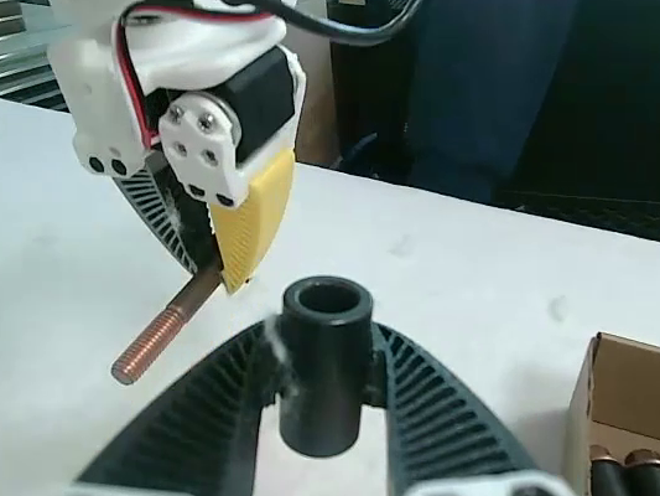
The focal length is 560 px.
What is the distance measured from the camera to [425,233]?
421 millimetres

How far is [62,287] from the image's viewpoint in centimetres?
36.7

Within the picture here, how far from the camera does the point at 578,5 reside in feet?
1.753

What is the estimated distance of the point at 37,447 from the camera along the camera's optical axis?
266 millimetres

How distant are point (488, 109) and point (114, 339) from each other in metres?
0.444

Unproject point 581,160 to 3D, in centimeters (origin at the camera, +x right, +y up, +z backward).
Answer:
(31.2, 10.8, -68.3)

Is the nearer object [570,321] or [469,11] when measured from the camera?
[570,321]

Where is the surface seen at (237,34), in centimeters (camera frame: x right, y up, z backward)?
(-2.9, 6.8, -17.8)

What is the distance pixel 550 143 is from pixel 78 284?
1.790 feet

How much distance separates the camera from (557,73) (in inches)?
23.47

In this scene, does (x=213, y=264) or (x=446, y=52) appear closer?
(x=213, y=264)

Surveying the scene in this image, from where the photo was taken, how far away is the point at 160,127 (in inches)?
7.07

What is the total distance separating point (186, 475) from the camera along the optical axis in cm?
8.5

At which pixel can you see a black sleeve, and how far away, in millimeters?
(325, 372), 119 millimeters

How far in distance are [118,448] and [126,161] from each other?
0.404ft

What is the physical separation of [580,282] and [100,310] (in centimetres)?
30.9

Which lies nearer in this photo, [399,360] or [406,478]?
[406,478]

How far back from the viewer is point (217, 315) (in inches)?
13.52
